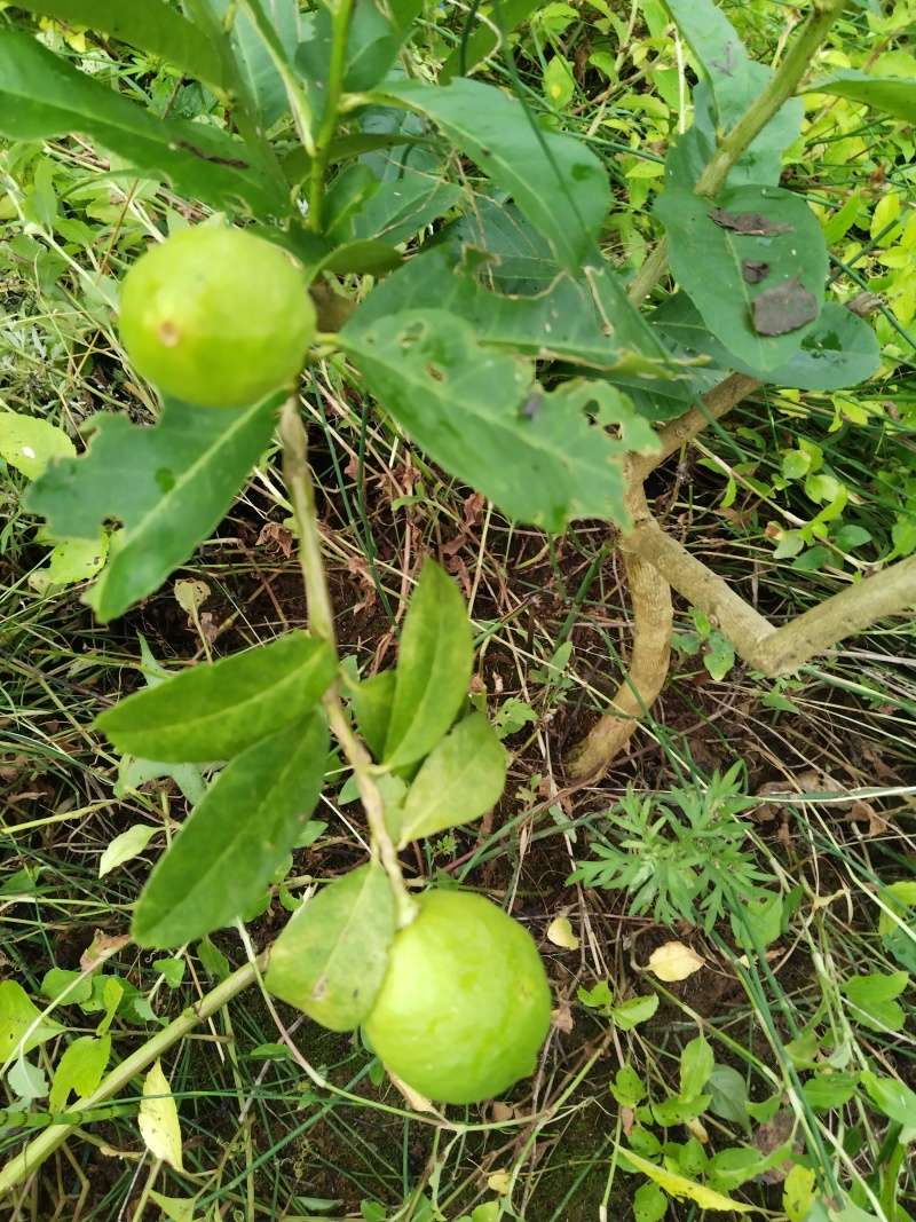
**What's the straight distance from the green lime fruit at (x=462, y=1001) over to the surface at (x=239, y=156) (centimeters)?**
I get 24.5 cm.

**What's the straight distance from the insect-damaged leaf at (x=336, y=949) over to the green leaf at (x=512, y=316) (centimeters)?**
I get 18.3 cm.

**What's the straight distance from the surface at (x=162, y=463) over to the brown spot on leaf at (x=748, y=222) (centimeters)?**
I get 21.5 cm.

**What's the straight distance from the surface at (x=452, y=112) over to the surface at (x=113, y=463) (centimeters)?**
I get 13.2 cm.

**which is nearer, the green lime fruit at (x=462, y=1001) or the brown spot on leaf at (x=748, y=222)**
the green lime fruit

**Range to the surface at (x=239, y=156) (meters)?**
The depth is 0.302 m.

